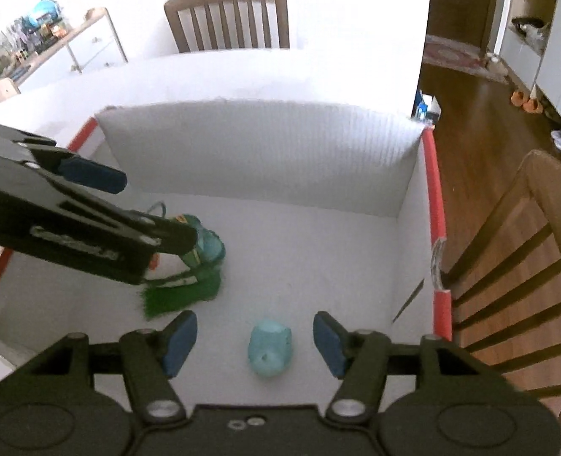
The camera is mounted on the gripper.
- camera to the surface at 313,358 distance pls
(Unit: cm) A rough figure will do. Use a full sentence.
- The surface at 313,358 is at a depth of 21 centimeters.
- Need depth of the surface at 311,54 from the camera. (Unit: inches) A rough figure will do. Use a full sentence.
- The distance from the camera to the surface at 311,54 is 19 inches.
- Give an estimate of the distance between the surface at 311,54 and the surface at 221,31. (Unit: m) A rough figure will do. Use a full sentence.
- The Euclidean distance from the surface at 311,54 to the surface at 221,31 measures 0.78 meters.
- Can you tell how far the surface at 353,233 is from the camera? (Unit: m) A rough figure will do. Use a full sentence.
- The distance between the lens and the surface at 353,233 is 0.27 meters.
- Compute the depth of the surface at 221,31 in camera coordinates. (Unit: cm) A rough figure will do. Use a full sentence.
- The surface at 221,31 is at a depth of 104 centimeters.
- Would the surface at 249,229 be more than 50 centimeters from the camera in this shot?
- no
